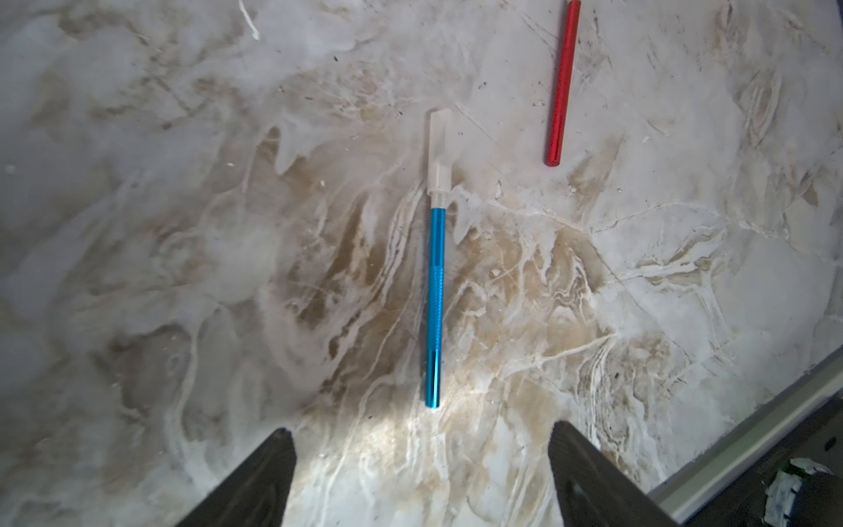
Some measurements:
Can you say whether the translucent plastic cap at pixel (439, 150) must move left to come in line with the gripper, which is not moving? Yep
Does the gripper's pointing line miss the slim blue metal carving knife at pixel (435, 296) by more than 0.03 metres? Nope
If you start at the translucent plastic cap at pixel (439, 150) and move toward the slim blue metal carving knife at pixel (435, 296) in the picture, do you go down or up? Down
